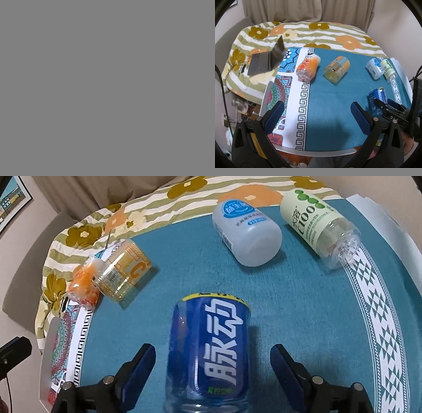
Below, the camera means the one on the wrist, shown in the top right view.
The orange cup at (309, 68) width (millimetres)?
53 millimetres.
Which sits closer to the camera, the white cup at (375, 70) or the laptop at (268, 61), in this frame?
The white cup.
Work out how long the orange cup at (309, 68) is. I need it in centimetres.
9.5 centimetres.
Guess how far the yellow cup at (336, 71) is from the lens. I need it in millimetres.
219 millimetres.
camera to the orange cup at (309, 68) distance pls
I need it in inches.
8.7 inches.
